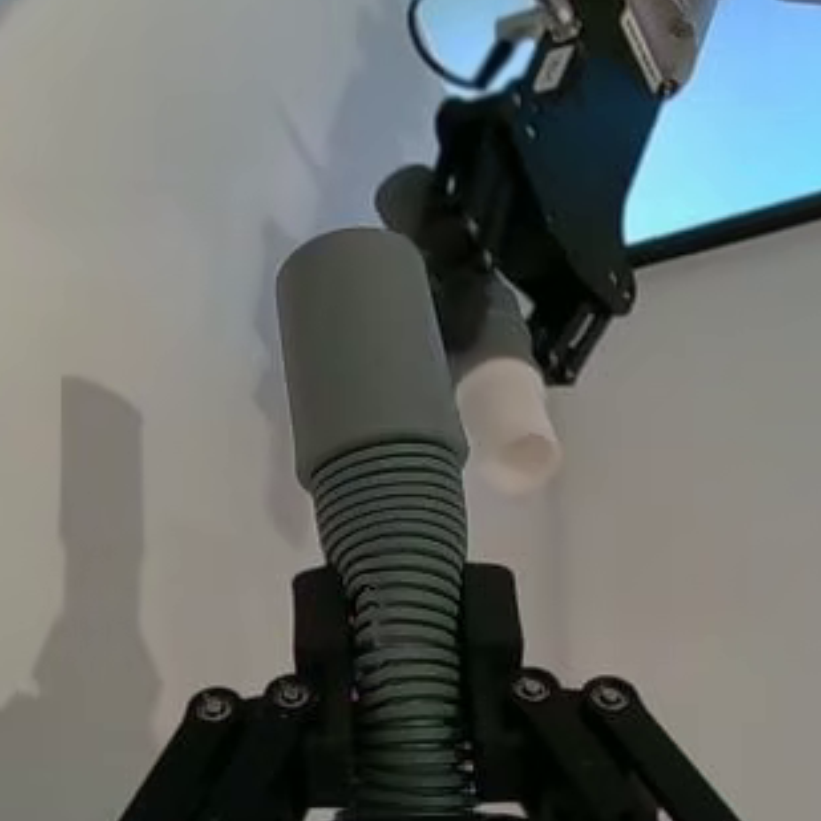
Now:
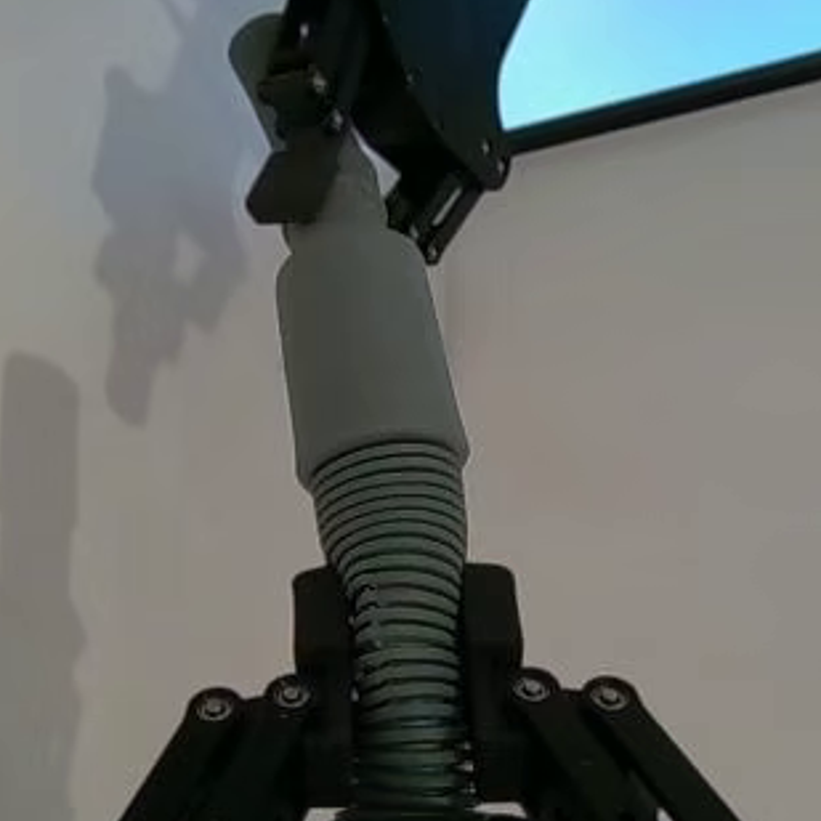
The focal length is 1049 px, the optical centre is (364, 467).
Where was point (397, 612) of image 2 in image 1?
moved
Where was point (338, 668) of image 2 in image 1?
on the gripper
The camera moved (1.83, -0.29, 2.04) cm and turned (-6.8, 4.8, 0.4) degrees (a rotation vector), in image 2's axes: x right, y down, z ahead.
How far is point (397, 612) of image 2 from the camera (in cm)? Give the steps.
In image 1: it moved, so can't triangulate
Estimated depth ≈ 16.2 cm
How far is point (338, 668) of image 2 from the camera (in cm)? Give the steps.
In image 1: it moves with the camera, so can't triangulate
Estimated depth ≈ 15.7 cm
